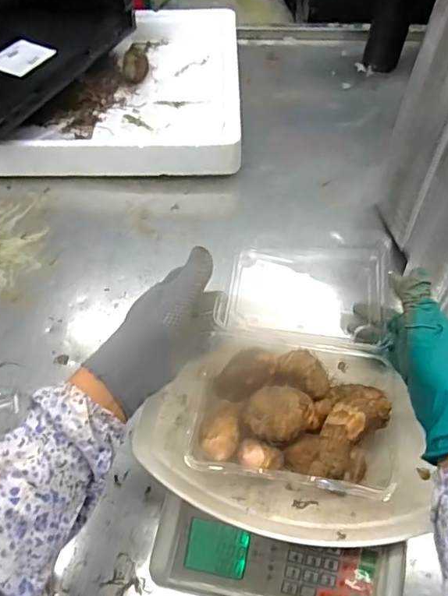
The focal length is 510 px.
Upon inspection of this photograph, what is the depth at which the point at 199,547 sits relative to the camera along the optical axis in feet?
1.57

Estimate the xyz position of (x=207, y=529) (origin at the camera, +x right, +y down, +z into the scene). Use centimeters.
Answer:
(-1.6, 22.3, 47.7)

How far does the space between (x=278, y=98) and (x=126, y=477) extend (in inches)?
28.65

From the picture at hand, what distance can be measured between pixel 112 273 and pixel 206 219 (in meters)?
0.17

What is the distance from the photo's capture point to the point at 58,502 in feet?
1.11

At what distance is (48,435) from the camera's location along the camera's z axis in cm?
34.3

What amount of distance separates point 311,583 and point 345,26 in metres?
1.04

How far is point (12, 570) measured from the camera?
1.013 ft

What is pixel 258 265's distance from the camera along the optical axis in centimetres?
54.9

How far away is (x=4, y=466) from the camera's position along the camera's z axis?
327 millimetres

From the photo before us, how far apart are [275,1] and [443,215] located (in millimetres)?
1018

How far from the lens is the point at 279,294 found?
534 mm

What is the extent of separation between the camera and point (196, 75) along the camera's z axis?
3.131 ft

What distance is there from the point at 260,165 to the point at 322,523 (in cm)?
59.3

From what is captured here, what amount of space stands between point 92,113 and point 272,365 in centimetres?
63.4

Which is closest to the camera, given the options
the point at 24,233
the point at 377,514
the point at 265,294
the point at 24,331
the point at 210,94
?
the point at 377,514

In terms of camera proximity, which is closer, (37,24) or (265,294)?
(265,294)

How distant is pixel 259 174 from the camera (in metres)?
0.84

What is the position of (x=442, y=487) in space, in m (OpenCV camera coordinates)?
(0.163, 0.142, 0.375)

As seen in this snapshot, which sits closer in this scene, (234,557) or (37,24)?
(234,557)

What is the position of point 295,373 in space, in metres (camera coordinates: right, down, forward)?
(0.062, 0.066, 0.442)

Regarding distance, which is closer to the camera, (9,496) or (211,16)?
(9,496)

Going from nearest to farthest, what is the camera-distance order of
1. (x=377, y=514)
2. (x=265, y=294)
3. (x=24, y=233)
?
(x=377, y=514), (x=265, y=294), (x=24, y=233)
